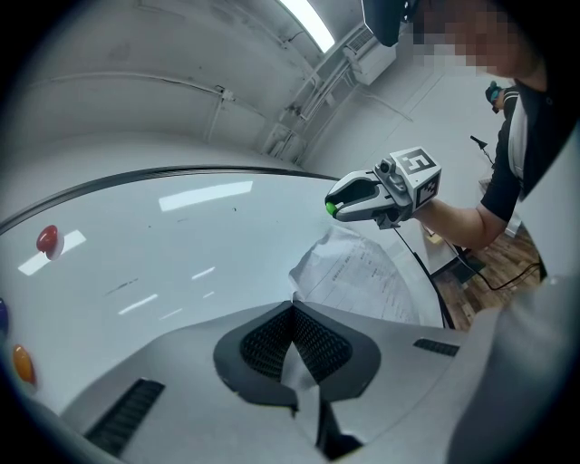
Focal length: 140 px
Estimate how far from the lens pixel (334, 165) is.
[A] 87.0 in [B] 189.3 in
A
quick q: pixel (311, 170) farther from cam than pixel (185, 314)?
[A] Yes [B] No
A
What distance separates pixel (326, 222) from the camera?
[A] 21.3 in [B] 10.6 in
B
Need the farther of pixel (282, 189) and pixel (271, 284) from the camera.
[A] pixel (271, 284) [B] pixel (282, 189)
B
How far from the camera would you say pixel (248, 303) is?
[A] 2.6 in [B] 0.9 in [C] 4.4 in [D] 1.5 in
C
